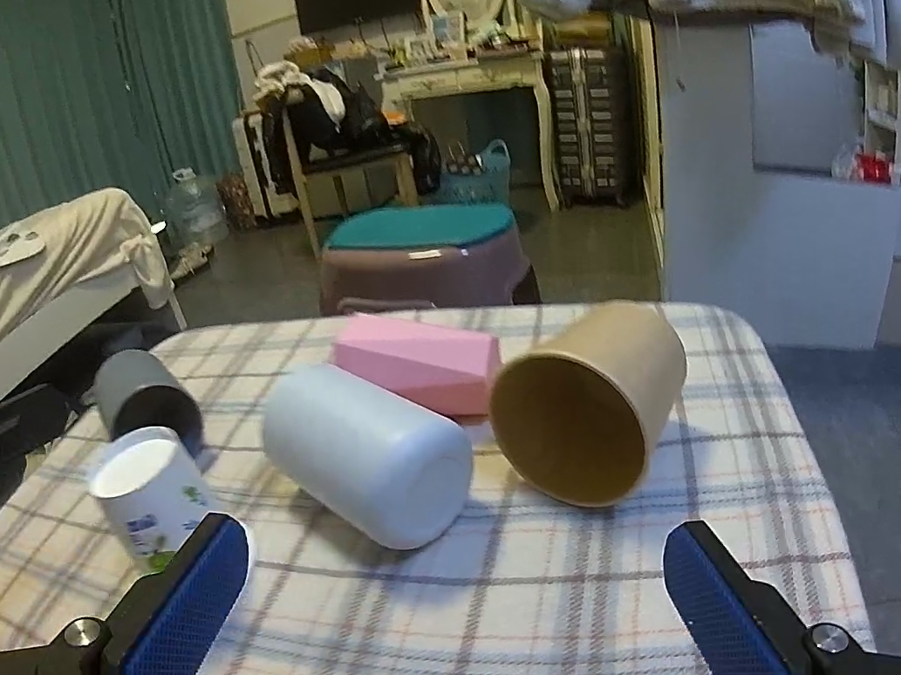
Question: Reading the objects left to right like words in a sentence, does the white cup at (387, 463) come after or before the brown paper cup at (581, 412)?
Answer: before

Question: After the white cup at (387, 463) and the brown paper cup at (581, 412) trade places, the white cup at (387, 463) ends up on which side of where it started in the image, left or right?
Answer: right

